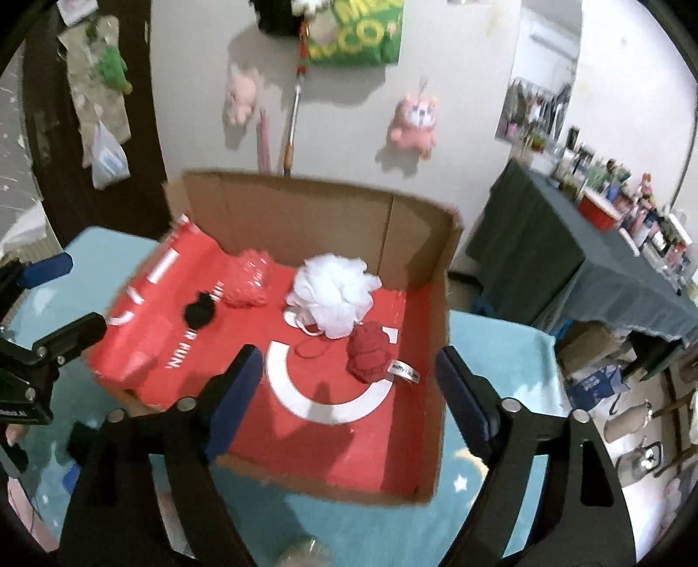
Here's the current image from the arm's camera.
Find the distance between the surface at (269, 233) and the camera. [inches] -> It's 13.4 inches away.
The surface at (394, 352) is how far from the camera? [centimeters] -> It's roughly 29.5 centimeters from the lens.
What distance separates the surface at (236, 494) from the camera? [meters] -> About 0.170 meters from the camera.
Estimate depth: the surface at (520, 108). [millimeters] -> 744 millimeters from the camera.
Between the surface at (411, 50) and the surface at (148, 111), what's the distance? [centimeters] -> 138.0 centimeters
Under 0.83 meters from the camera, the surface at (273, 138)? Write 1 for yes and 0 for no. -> 0
